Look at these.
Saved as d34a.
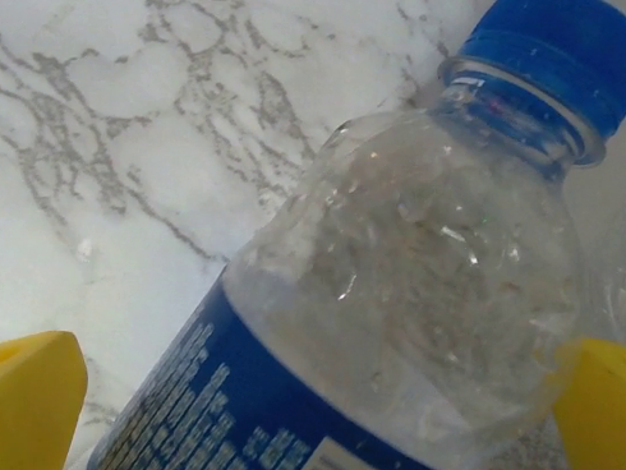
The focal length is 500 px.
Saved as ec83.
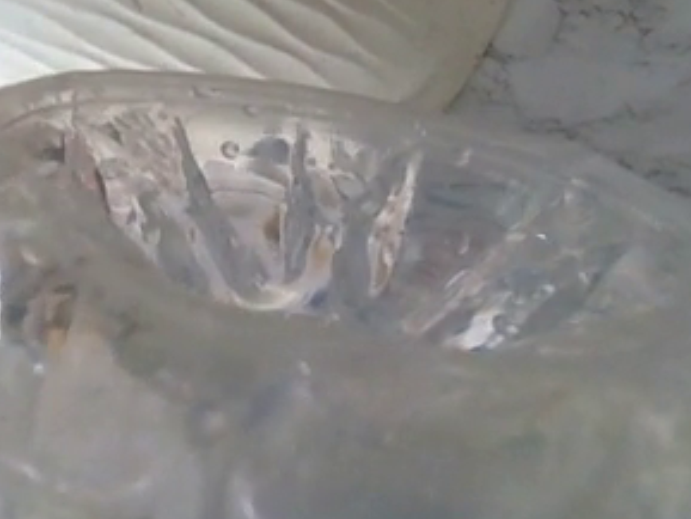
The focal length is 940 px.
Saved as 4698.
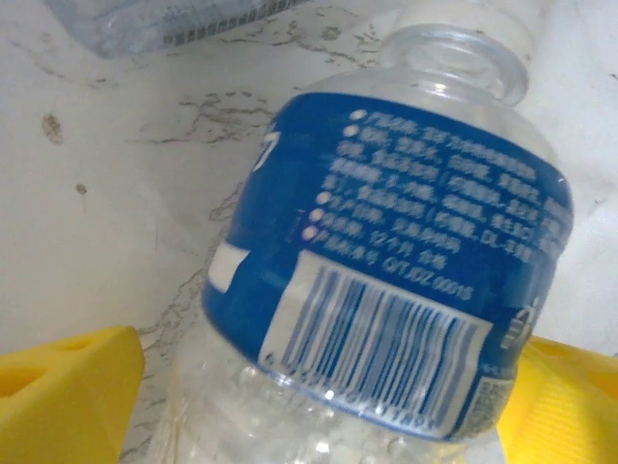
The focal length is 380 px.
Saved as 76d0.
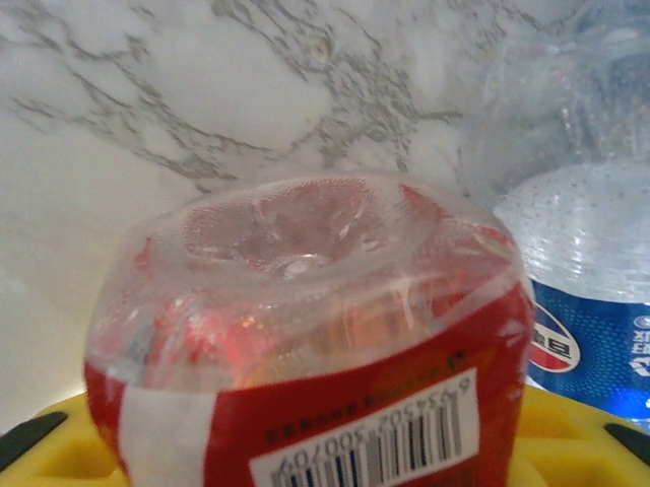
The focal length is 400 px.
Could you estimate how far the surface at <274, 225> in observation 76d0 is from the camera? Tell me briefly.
About 9.7 cm from the camera.
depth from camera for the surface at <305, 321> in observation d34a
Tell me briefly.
6.8 cm or so.
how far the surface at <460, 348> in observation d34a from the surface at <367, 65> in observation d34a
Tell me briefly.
6.6 cm or so.
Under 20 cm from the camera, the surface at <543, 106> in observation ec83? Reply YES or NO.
NO
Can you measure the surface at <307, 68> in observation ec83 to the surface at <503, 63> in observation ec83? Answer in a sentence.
That's roughly 8.9 cm.
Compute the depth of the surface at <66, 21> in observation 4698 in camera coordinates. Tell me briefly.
Depth: 9.1 cm.
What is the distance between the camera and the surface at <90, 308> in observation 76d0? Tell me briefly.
Roughly 8.7 cm.
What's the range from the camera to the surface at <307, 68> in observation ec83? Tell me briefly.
Estimated at 37.7 cm.
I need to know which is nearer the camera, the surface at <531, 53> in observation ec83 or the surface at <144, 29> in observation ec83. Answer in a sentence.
The surface at <144, 29> in observation ec83 sits closer.
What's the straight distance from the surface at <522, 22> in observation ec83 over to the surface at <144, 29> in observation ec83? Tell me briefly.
Roughly 16.6 cm in a straight line.
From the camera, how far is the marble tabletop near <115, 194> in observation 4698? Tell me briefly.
About 9.8 cm.
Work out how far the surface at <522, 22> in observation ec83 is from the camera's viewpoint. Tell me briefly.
41.2 cm from the camera.
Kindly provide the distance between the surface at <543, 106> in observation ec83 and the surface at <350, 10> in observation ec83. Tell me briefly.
About 8.7 cm, straight-line.
